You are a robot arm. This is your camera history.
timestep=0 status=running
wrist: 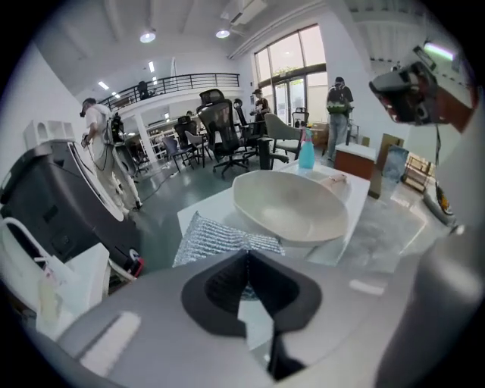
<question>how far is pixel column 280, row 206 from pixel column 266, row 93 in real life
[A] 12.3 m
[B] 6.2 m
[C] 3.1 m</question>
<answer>B</answer>
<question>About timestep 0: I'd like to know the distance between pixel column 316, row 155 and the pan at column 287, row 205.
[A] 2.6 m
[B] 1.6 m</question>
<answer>A</answer>
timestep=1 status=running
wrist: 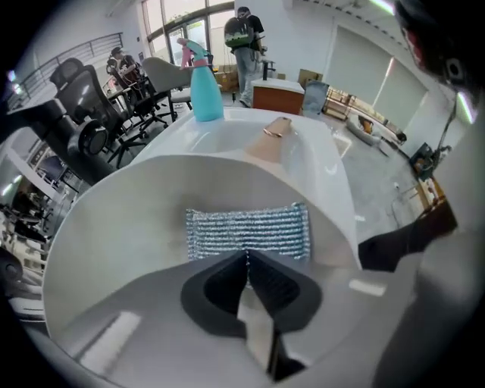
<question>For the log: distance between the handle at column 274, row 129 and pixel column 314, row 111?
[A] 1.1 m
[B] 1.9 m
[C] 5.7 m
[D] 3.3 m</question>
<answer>D</answer>
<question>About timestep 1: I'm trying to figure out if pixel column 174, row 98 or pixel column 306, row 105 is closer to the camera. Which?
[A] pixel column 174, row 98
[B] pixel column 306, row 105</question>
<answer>A</answer>
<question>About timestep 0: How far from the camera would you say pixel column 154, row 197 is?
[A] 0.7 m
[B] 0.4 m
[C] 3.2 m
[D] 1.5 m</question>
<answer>D</answer>
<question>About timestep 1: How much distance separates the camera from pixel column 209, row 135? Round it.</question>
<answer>0.2 m</answer>
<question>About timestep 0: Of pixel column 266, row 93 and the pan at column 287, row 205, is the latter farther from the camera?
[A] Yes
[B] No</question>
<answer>B</answer>
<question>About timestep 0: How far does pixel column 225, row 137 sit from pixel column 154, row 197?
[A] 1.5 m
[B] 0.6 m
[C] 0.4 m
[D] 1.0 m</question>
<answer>A</answer>
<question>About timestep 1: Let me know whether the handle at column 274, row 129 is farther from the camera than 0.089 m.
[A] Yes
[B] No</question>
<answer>A</answer>
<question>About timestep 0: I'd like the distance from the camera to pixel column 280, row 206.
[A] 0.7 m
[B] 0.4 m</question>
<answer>B</answer>
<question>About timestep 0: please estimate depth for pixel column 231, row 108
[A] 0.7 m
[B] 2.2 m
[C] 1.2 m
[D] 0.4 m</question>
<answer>C</answer>
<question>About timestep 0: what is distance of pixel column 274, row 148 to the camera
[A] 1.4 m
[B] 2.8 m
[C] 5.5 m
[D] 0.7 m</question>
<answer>A</answer>
